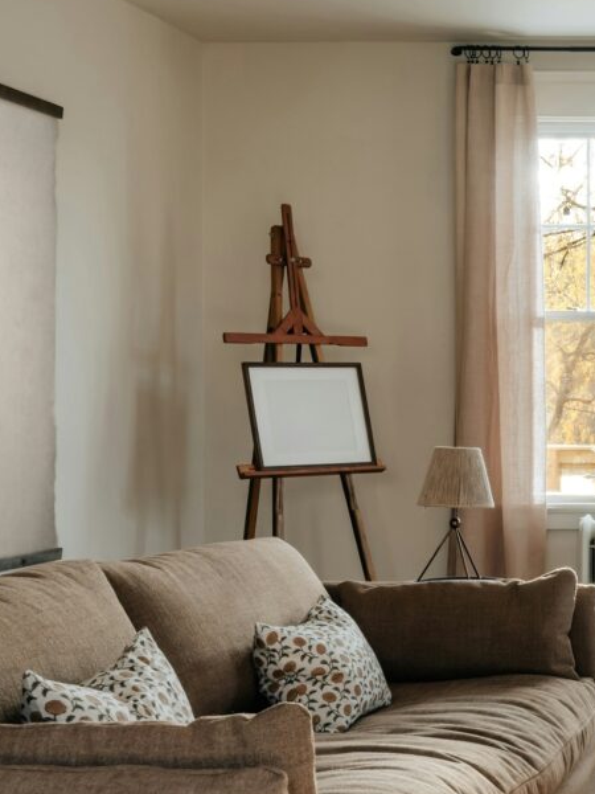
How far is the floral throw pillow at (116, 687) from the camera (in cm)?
285.7
